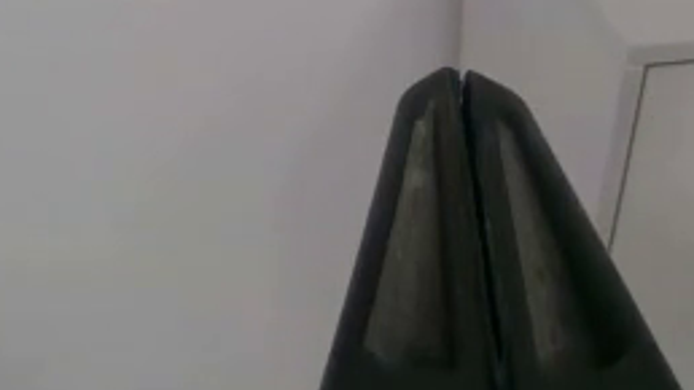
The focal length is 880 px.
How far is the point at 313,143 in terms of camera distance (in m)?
0.708

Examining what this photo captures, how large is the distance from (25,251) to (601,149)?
0.505 metres

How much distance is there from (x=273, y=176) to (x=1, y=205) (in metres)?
0.211

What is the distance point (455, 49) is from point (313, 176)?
15.9 centimetres

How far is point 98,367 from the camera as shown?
842mm

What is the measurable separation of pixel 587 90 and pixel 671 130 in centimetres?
4.3

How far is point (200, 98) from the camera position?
0.664 m

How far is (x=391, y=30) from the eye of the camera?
2.134ft

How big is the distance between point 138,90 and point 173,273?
0.631 feet

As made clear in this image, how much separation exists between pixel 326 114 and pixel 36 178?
0.228m

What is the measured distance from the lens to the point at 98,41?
61.9 centimetres

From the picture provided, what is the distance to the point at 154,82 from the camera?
647mm

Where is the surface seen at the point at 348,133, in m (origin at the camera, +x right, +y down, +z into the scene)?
(0.001, -0.050, 0.707)

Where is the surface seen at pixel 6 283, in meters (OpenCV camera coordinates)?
(-0.284, 0.073, 0.755)

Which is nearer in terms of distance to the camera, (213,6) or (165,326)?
(213,6)

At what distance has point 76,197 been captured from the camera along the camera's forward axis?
70.5 cm

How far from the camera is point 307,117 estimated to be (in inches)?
27.21

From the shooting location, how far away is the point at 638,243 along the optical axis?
1.475 feet

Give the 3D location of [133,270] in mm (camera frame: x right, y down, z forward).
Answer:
(-183, 63, 768)
